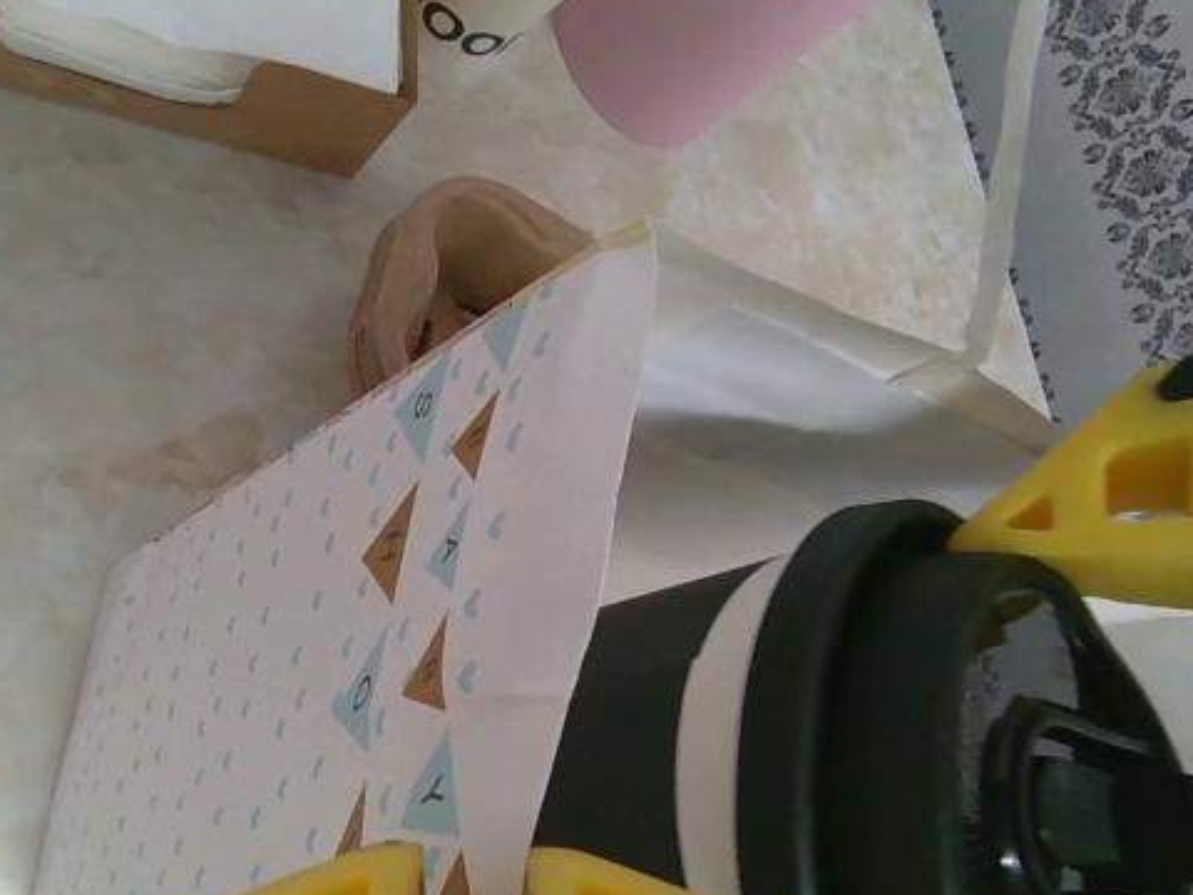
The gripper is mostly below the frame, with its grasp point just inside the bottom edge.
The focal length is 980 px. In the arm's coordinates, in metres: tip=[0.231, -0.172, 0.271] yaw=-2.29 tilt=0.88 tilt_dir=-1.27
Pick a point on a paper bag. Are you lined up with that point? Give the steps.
Paper bag: pixel (331, 665)
Going straight down, the gripper lands at: (459, 889)
Offset right in the image ≈ 0.005 m, after correcting for the viewing angle (in raw pixels, the point is left of the landing spot)
Offset up in the image ≈ 0.027 m
Image right, in the arm's axes = (cos(yaw), sin(yaw)) = (cos(-2.29), sin(-2.29)) = (-0.659, -0.752)
Image up, in the arm's axes = (-sin(yaw), cos(yaw)) = (0.752, -0.659)
Move = offset right × image right + offset up × image up = 0.005 × (-0.659, -0.752) + 0.027 × (0.752, -0.659) = (0.017, -0.022) m
Goal = tip + move = (0.231, -0.172) + (0.017, -0.022) = (0.248, -0.194) m
Distance to move = √(0.017² + (-0.022)²) = 0.028 m
Lined up (within 0.02 m)? 0.028 ≥ 0.02, so no
